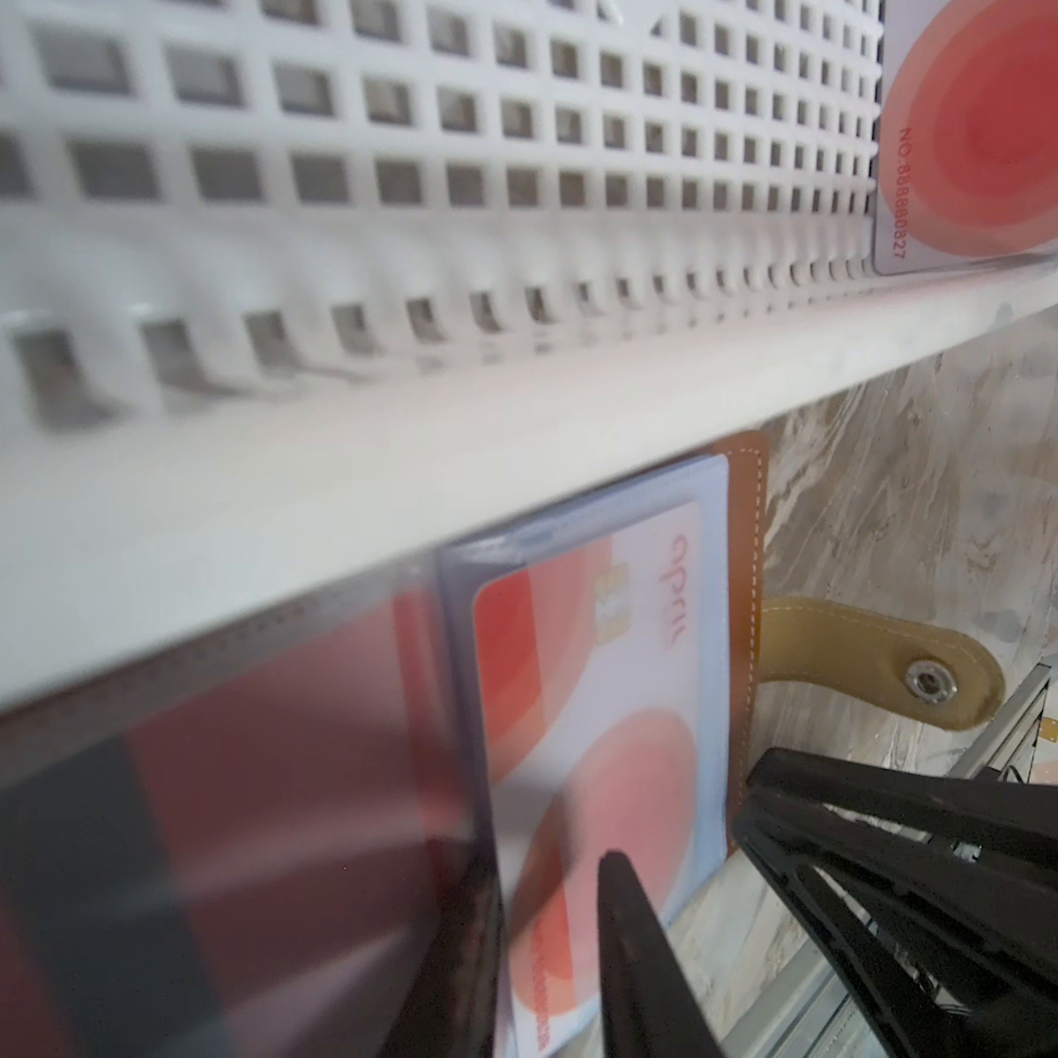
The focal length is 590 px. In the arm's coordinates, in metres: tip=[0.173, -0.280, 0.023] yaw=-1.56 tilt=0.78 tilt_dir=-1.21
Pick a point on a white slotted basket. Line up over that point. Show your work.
White slotted basket: at (191, 299)
Spot straight below the gripper: (533, 890)
Error right in the picture: about -0.038 m
Error up in the picture: about 0.080 m
Picture right, in the arm's axes = (cos(yaw), sin(yaw)) = (cos(-1.56), sin(-1.56)) = (0.011, -1.000)
Picture up, in the arm's axes = (-sin(yaw), cos(yaw)) = (1.000, 0.011)
Move = error right * picture right + error up * picture up = -0.038 * (0.011, -1.000) + 0.080 * (1.000, 0.011) = (0.080, 0.039) m
New position = tip + move = (0.173, -0.280) + (0.080, 0.039) = (0.253, -0.241) m
Distance to move = sqrt(0.080^2 + 0.039^2) = 0.089 m
Lined up already (within 0.02 m)? 0.089 >= 0.02, so no
